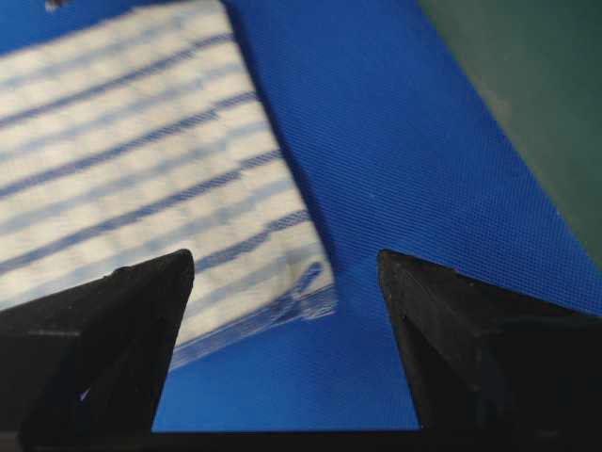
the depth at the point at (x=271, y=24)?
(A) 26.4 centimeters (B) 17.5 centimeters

A

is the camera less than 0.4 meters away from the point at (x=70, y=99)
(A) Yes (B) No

A

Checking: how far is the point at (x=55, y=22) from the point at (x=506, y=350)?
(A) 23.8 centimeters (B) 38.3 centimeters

A

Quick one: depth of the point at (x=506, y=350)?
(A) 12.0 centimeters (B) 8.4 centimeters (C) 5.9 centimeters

B

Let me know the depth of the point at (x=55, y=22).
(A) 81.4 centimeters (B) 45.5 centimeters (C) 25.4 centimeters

C

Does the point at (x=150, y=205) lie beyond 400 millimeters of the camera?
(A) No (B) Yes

A

